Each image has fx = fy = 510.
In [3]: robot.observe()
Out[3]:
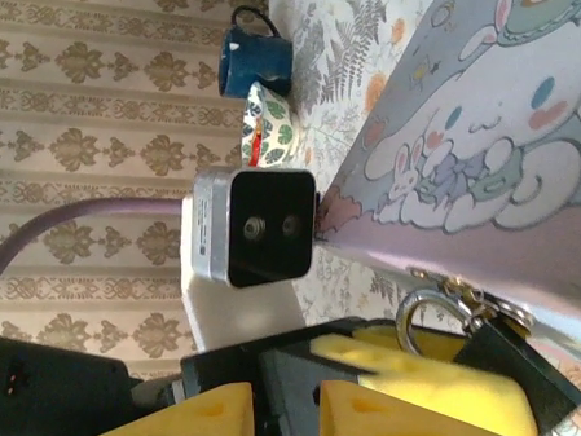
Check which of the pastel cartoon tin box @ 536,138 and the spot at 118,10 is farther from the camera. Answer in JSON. {"result": "spot at 118,10"}
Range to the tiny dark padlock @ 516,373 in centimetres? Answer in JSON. {"result_cm": 12.5}
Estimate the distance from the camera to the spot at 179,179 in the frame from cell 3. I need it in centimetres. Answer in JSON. {"result_cm": 80.9}
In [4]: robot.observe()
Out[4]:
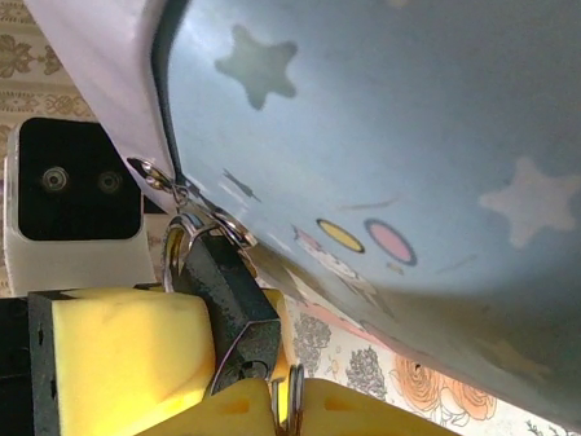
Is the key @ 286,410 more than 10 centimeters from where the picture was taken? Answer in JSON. {"result": false}
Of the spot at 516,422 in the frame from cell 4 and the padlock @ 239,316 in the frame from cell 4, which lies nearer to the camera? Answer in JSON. {"result": "padlock @ 239,316 in the frame from cell 4"}
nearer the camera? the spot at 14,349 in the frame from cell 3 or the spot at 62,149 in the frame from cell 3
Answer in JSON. {"result": "spot at 14,349 in the frame from cell 3"}
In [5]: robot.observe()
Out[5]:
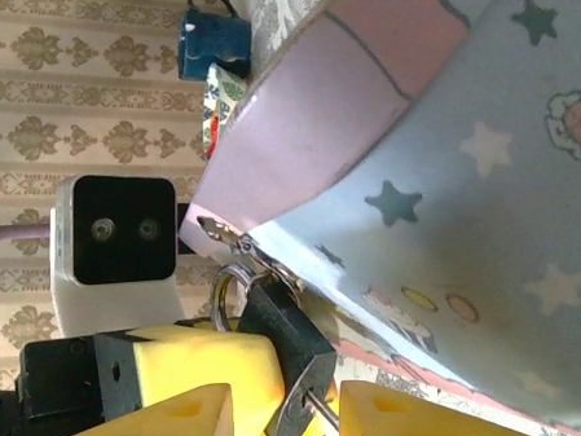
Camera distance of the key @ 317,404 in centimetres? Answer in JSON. {"result_cm": 12.4}
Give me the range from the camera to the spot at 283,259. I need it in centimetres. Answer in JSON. {"result_cm": 11.6}
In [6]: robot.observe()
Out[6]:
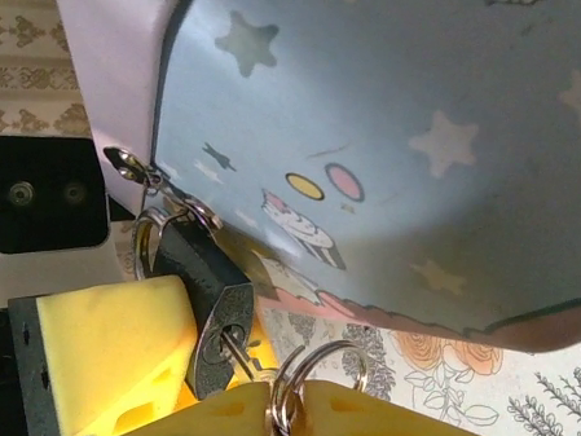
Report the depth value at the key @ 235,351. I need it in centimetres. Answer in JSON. {"result_cm": 11.4}
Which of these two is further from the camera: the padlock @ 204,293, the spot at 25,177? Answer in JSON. {"result": "spot at 25,177"}
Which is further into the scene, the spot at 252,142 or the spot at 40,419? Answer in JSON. {"result": "spot at 40,419"}
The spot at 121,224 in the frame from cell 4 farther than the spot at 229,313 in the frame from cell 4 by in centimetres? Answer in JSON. {"result_cm": 8.4}
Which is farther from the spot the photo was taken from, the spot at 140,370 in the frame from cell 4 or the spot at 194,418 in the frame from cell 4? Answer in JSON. {"result": "spot at 140,370 in the frame from cell 4"}
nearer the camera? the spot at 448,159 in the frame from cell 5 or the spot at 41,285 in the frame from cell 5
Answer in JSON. {"result": "spot at 448,159 in the frame from cell 5"}
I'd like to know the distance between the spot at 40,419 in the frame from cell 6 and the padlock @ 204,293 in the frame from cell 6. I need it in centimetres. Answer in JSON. {"result_cm": 5.4}
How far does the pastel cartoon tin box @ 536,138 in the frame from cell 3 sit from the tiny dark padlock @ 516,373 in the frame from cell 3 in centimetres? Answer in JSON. {"result_cm": 5.7}
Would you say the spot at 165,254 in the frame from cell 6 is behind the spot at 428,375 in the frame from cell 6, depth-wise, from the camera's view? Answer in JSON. {"result": false}
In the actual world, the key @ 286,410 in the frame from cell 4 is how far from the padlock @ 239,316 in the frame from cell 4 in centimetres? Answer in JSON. {"result_cm": 2.0}
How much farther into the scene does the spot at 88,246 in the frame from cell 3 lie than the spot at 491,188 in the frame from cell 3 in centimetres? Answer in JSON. {"result_cm": 63.8}
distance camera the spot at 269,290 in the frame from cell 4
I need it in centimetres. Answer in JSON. {"result_cm": 10.4}
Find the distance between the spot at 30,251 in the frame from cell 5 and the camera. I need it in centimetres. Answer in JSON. {"result_cm": 72.8}
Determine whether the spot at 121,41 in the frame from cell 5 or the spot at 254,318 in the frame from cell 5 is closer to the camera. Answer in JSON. {"result": "spot at 254,318 in the frame from cell 5"}
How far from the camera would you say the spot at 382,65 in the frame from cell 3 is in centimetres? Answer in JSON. {"result_cm": 41.8}
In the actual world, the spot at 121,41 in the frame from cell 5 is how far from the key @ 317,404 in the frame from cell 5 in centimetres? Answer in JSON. {"result_cm": 80.3}
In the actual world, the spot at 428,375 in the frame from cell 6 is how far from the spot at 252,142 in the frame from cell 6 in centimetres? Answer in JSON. {"result_cm": 20.5}
